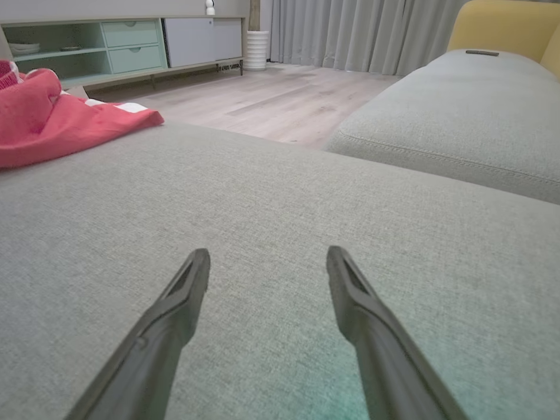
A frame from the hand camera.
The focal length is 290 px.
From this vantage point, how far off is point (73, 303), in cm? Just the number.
13.7
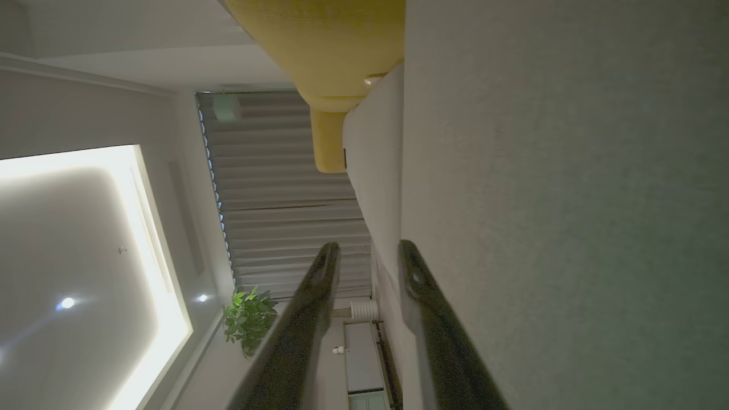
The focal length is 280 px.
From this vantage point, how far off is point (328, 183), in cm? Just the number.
394.8
